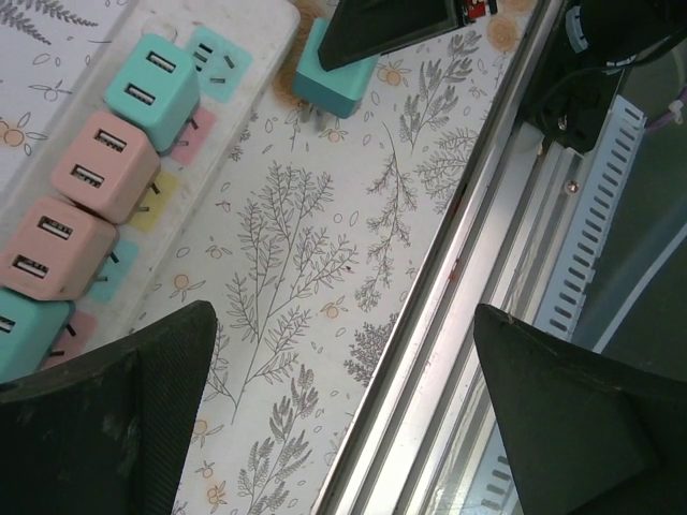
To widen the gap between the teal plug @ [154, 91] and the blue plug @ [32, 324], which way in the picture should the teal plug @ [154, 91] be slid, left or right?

right

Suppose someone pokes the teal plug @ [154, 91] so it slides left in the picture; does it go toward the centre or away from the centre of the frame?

away from the centre

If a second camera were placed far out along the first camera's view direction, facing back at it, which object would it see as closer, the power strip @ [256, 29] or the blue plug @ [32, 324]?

the power strip

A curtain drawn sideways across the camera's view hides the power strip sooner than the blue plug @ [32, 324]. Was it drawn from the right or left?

right

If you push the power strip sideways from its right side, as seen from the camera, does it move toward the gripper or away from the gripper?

away from the gripper

